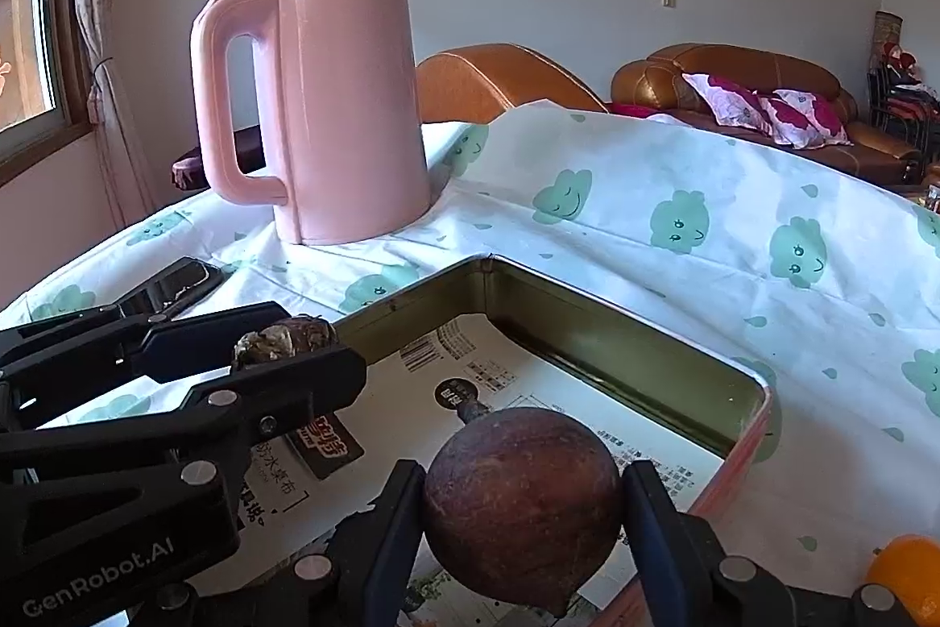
true width of the dark brown round fruit:
43 mm.
closer one (the dark brown round fruit, the pink kettle):
The dark brown round fruit.
